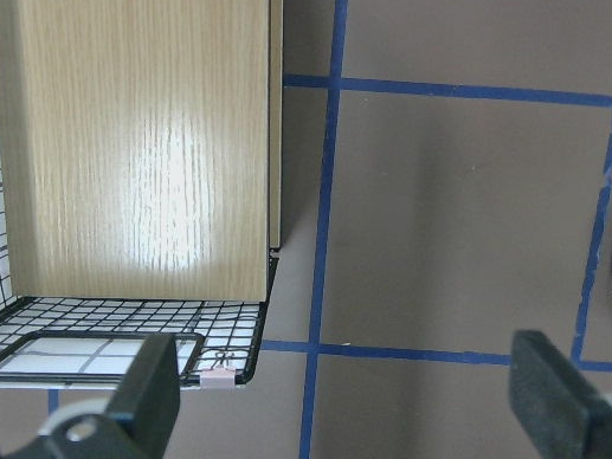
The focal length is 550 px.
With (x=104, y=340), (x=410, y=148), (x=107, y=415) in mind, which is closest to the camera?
(x=107, y=415)

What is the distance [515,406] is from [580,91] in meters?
0.408

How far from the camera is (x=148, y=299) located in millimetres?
432

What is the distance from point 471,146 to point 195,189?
0.238 metres

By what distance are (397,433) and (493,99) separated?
12.24 inches

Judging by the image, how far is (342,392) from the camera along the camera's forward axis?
0.504 meters

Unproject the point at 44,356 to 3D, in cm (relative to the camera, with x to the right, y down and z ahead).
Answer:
(-16.5, 8.0, 34.7)

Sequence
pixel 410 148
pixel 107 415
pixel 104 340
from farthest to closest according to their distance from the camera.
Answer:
pixel 410 148
pixel 104 340
pixel 107 415

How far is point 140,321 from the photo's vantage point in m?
0.395

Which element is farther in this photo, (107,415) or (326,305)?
(326,305)

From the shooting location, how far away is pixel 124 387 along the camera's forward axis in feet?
0.380

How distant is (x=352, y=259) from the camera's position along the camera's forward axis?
19.08 inches

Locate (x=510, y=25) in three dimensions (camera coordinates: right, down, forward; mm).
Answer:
(172, -172, 458)

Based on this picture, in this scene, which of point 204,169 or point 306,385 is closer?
point 204,169

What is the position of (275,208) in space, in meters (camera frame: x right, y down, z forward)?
(-0.026, -0.017, 0.456)

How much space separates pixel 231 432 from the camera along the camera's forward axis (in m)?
0.508

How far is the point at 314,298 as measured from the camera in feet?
1.604

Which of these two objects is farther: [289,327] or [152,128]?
[289,327]

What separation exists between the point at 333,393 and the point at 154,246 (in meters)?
0.217

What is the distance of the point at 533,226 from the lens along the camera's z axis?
482mm

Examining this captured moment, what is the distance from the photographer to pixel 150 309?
419 millimetres

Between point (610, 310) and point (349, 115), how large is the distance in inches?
11.44

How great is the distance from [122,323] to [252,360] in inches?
4.39
